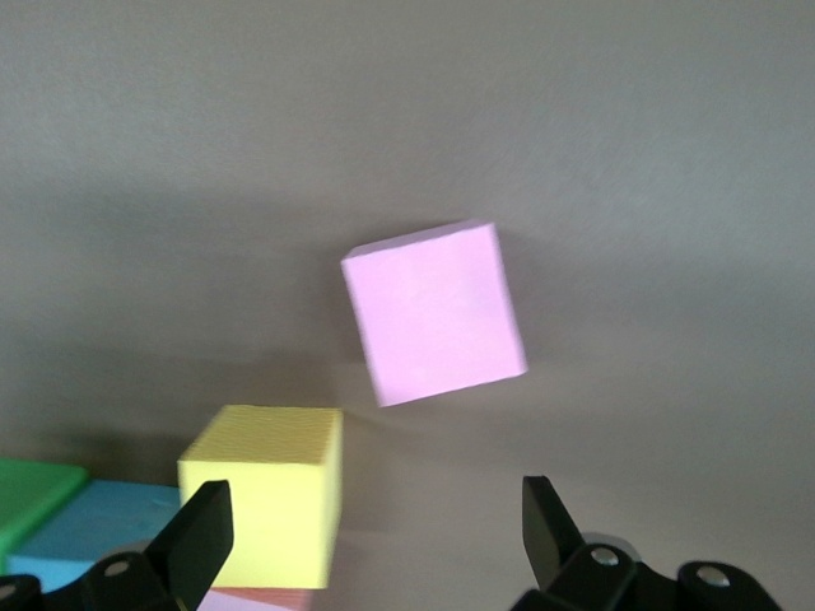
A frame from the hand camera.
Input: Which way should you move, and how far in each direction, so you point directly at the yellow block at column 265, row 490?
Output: 1.9 in to the left, 0.8 in down
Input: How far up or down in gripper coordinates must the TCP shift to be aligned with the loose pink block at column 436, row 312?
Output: 2.1 in up
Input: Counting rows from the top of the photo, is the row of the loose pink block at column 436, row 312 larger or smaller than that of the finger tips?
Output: smaller
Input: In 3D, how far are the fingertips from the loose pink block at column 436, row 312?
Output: 2.8 in
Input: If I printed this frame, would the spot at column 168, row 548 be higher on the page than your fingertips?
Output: no
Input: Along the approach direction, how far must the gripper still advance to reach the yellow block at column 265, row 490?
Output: 1.5 in
